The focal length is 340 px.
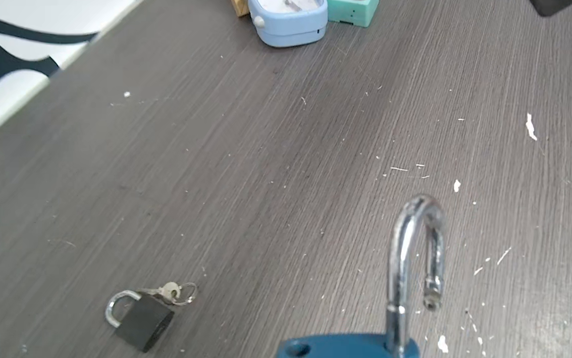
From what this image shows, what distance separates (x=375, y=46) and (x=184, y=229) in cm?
30.4

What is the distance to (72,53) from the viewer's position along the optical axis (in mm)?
544

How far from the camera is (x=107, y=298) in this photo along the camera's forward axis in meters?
0.31

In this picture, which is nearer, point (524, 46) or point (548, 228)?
point (548, 228)

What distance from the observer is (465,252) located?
0.27 meters

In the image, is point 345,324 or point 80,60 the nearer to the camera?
point 345,324

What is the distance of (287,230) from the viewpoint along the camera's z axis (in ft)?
1.02

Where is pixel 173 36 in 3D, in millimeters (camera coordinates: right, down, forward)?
(-145, -178, 503)

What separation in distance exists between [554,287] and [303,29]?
14.54 inches

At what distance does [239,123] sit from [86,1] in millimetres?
324

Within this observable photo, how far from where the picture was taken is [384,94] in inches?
14.97

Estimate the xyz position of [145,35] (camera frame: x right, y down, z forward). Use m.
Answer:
(-0.184, -0.180, 0.513)

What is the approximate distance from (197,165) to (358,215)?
17.4 centimetres

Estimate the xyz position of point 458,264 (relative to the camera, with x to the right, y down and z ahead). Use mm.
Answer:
(146, 67, 262)

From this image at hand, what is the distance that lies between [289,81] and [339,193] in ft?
0.53

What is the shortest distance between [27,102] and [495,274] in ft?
1.79

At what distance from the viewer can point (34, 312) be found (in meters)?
0.31

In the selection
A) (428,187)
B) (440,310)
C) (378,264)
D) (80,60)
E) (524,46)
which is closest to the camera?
(440,310)

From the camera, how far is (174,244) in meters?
0.32

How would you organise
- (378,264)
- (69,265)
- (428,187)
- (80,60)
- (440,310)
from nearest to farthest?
(440,310) < (378,264) < (428,187) < (69,265) < (80,60)

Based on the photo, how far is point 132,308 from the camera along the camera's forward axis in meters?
0.29

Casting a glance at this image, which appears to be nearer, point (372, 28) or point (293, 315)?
point (293, 315)

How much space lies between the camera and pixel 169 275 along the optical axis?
30.8 cm
